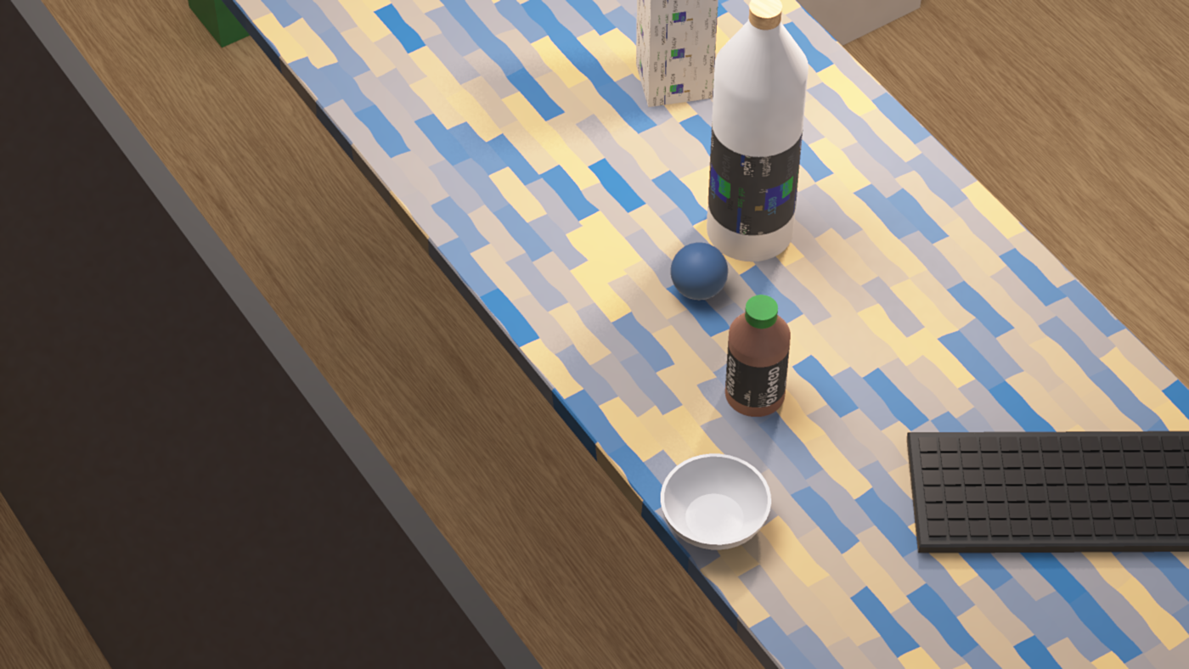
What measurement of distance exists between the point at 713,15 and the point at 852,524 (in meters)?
0.567

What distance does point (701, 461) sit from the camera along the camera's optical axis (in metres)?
2.398

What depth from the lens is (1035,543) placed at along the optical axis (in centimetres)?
236.0

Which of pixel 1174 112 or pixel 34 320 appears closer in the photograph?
pixel 34 320

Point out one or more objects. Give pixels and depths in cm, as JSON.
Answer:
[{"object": "ball", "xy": [699, 271], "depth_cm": 251.5}, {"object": "keyboard", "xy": [1050, 491], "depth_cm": 239.2}]

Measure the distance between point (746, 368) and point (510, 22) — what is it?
0.582m

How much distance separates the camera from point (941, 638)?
91.09 inches

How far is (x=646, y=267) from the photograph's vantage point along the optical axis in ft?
8.474

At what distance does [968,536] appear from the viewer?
236.5cm

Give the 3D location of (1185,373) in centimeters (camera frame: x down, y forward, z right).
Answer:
(5.4, 358.8, 81.8)

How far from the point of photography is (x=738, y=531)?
238.0 centimetres

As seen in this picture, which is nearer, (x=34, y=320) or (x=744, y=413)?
(x=744, y=413)

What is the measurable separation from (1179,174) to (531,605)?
1206mm

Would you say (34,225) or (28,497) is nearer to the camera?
(34,225)

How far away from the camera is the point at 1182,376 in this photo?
11.758ft

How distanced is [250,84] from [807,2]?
85.0cm

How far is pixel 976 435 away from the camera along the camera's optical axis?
2436 mm

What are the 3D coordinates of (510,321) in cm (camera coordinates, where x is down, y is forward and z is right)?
(-1.3, 254.0, -8.2)
